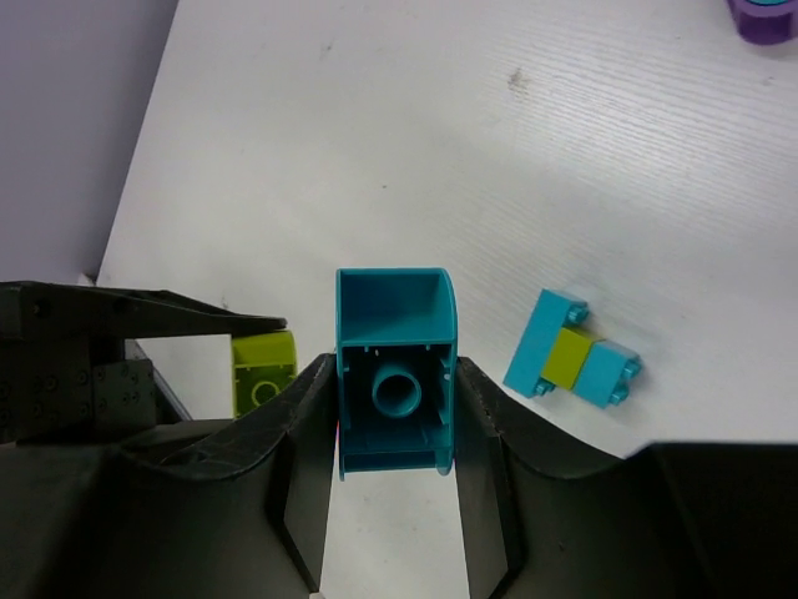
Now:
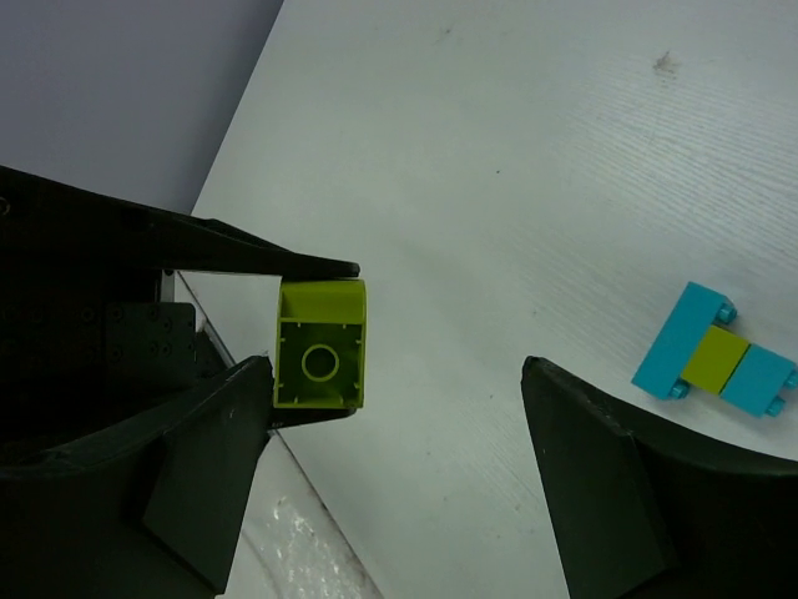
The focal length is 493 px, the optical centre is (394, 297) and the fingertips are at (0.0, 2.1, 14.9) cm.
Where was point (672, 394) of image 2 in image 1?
[536, 392]
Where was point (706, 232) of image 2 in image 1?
[562, 237]
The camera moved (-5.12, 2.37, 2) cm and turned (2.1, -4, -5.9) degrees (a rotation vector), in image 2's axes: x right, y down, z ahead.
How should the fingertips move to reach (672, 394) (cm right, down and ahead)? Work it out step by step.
Match in image 1: (536, 392)
Lens distortion: small
With the camera's turn undone = (536, 392) rotated by (-2.1, 4, 5.9) degrees = (564, 430)
Parallax in x = 564 − 672 = -108 px
Pixels from centre = 564 − 394 = 170 px
Depth = (focal length × move right − pixels from centre × move ahead) ÷ parallax = (493 × (-5.12) − 170 × 2) ÷ (-108) = (-2524.16 − 340) ÷ (-108) = -2864.16 ÷ (-108) = 26.5 cm
Right of the camera ≈ 15.1 cm
Down from the camera ≈ 5.3 cm
Offset = (right, down, depth) − fingertips = (15.1, 5.3, 26.5) − (0.0, 2.1, 14.9) = (15.1, 3.2, 11.6) cm
Would the fingertips close on that exact spot? no
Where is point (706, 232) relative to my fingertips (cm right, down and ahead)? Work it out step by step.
Match in image 1: (562, 237)
Lens distortion: small
With the camera's turn undone = (562, 237) rotated by (-2.1, 4, 5.9) degrees = (605, 274)
Parallax in x = 605 − 706 = -101 px
Pixels from centre = 605 − 394 = 211 px
Depth = (focal length × move right − pixels from centre × move ahead) ÷ parallax = (493 × (-5.12) − 211 × 2) ÷ (-101) = (-2524.16 − 422) ÷ (-101) = -2946.16 ÷ (-101) = 29.2 cm
Right of the camera ≈ 18.7 cm
Down from the camera ≈ -3.9 cm
Offset = (right, down, depth) − fingertips = (18.7, -3.9, 29.2) − (0.0, 2.1, 14.9) = (18.7, -6.0, 14.3) cm
Would the fingertips close on that exact spot? no
